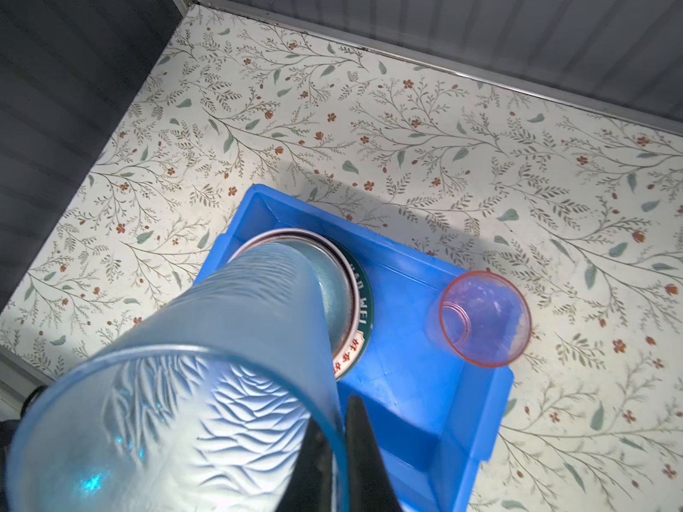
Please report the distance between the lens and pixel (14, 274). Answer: 53.5 cm.
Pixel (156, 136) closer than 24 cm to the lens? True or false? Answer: False.
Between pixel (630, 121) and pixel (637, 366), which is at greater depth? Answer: Pixel (630, 121).
